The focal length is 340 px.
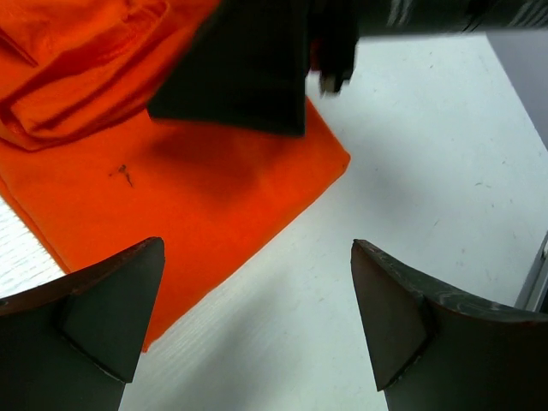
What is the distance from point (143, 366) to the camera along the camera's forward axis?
0.201m

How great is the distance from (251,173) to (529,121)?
560mm

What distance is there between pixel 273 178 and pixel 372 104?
175mm

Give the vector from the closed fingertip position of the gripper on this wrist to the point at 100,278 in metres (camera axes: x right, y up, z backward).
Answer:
(-0.043, -0.004, 0.052)

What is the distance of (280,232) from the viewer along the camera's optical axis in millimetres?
268

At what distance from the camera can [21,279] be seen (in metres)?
0.181

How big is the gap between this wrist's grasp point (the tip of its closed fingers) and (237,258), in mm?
83

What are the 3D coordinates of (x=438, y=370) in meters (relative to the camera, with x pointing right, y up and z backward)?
(0.037, -0.035, -0.072)

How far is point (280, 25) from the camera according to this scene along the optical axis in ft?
0.444

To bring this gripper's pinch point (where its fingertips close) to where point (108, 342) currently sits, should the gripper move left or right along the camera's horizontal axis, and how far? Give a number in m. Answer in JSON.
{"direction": "left", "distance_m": 0.043}

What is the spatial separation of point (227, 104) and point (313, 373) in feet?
0.682

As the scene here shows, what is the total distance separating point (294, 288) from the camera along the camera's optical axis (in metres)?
0.264

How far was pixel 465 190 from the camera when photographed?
1.349 ft

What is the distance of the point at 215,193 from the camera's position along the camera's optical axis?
22.9 cm

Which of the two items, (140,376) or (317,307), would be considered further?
(317,307)

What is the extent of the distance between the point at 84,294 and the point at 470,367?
0.090 meters

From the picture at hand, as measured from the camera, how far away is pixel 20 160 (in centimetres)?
18.3

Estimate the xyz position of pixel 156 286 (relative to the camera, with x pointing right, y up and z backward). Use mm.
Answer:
(-47, -33, -142)

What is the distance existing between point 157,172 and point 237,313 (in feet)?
0.365

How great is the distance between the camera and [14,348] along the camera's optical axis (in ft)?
0.211

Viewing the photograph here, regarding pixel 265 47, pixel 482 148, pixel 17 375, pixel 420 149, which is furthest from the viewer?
pixel 482 148

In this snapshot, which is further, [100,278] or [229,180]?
[229,180]

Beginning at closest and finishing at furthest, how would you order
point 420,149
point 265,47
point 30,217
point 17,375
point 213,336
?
point 17,375
point 265,47
point 30,217
point 213,336
point 420,149

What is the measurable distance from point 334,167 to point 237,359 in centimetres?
16.6

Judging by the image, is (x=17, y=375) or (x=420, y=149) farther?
(x=420, y=149)

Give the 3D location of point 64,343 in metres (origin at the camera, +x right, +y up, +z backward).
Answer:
(-0.049, -0.033, -0.080)

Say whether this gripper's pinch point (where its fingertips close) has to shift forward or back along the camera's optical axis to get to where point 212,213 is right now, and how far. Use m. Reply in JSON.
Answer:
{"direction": "forward", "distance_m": 0.077}
